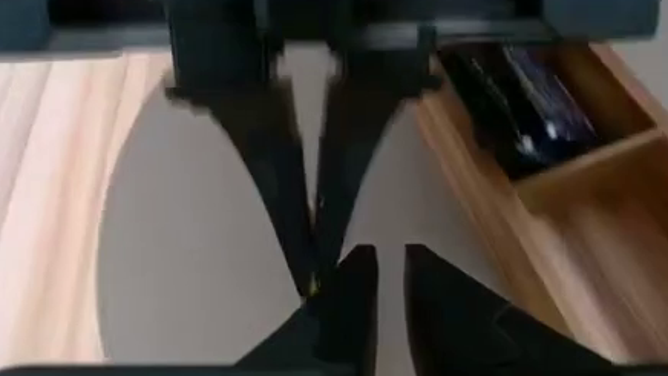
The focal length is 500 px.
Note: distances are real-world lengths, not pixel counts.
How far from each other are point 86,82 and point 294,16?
24.8 cm

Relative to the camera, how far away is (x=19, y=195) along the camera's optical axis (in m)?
0.284

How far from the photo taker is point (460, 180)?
0.221 metres

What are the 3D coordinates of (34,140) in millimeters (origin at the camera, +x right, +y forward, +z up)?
(-180, 301, 29)

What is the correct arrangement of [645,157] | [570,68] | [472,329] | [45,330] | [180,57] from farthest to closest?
[45,330] → [570,68] → [645,157] → [180,57] → [472,329]

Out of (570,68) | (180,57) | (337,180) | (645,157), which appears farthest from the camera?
(570,68)

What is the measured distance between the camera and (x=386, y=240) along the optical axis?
9.27 inches

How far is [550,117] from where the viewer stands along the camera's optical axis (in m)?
0.180

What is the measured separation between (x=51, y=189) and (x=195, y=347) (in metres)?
0.132

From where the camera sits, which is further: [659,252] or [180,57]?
[659,252]

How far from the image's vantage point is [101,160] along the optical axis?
28.6cm

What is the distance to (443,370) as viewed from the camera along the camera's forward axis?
77mm

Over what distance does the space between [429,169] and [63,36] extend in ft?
0.570

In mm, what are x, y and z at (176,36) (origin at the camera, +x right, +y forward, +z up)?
(-38, 121, 37)

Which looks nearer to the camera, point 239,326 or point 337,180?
point 337,180

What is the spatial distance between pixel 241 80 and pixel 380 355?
13.9 cm

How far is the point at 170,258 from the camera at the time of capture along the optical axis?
0.249 meters

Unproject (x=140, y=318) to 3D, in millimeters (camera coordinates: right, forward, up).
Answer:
(-92, 237, -62)

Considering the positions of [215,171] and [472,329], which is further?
[215,171]

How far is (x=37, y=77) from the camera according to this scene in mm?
327

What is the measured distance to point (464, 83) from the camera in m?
0.189

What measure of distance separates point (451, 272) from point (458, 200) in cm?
15.4
